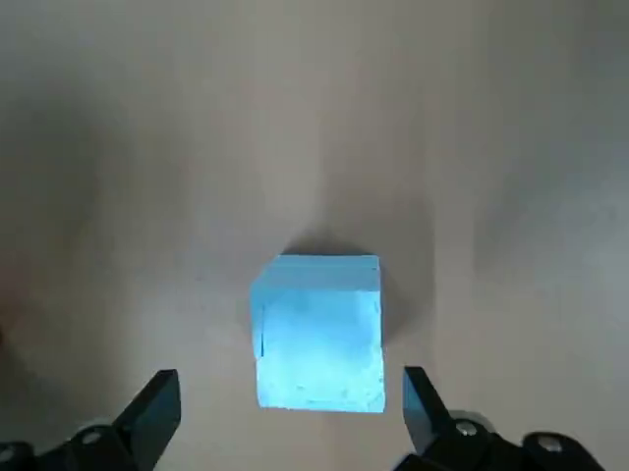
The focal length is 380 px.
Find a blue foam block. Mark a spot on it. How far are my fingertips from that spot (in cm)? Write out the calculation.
Where the fingertips would meet: at (294, 370), depth ≈ 15.6 cm
Blue foam block: at (319, 333), depth ≈ 15.7 cm
Ahead = object depth - fingertip depth = 15.7 - 15.6 = 0.1 cm
Right of the fingertips ≈ 1.0 cm
Down from the fingertips ≈ -1.5 cm
Total distance = √(ahead² + right² + down²) = √(0.1² + 1.0² + (-1.5)²) = 1.8 cm
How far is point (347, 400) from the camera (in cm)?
16.0
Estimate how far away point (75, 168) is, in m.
0.22
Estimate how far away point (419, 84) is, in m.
0.19
